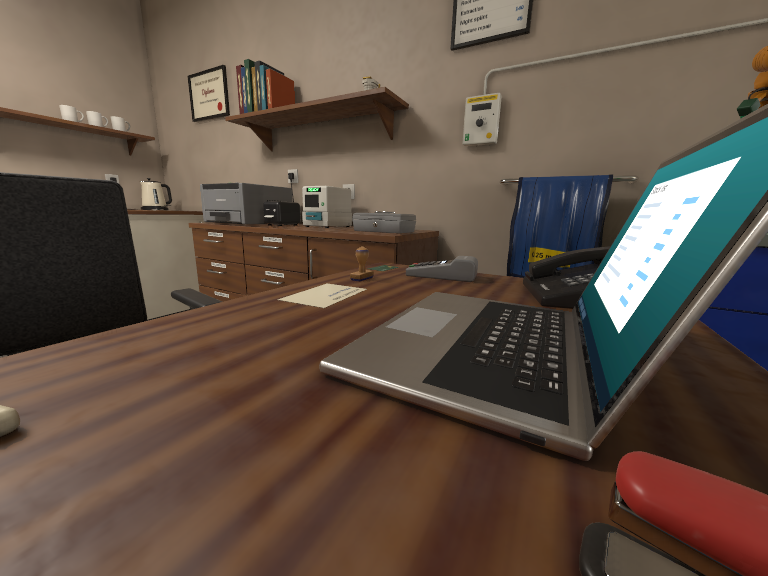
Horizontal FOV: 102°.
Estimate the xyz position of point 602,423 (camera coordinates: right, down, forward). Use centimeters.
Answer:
(13.5, 8.4, 19.2)

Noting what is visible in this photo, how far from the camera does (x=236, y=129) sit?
2.19 meters

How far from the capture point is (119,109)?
240.6 cm

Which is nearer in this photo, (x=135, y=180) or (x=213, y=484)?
(x=213, y=484)

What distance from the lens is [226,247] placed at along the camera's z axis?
171.1 cm

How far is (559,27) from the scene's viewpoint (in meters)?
1.23

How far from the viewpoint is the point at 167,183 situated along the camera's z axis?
8.945ft

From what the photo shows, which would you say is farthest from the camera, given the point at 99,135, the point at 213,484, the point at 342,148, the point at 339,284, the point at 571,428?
the point at 99,135

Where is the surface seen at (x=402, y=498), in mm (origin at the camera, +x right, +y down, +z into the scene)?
(10, 119, 175)

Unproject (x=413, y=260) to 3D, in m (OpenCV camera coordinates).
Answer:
(0.131, -0.123, 1.385)

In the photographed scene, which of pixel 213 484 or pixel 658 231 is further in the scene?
pixel 658 231

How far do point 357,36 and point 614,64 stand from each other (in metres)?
1.21

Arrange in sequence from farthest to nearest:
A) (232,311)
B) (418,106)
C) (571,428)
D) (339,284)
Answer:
(418,106) > (339,284) > (232,311) > (571,428)

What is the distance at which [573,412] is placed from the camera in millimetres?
230

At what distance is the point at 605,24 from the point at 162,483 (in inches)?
69.20

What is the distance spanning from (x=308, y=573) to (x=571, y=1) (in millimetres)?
1790

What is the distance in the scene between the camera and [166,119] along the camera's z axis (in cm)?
255.7

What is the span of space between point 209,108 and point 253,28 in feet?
2.10

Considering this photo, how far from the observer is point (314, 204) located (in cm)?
159.7

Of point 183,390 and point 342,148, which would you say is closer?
point 183,390

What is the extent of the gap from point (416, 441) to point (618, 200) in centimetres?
145.0

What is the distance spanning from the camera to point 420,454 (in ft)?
0.68

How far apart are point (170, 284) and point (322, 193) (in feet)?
5.33
